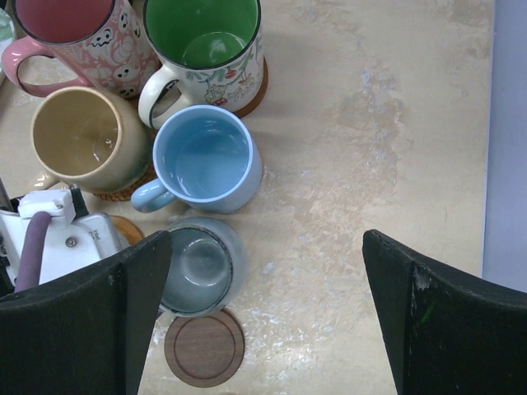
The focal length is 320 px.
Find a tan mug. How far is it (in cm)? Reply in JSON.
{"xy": [90, 137], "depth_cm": 35.0}
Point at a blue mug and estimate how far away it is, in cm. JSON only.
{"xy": [207, 160], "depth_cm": 37.3}
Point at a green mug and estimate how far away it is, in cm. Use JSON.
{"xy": [206, 41], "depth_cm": 37.0}
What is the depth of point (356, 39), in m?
0.40
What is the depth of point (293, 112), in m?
0.39
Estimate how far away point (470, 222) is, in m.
0.38
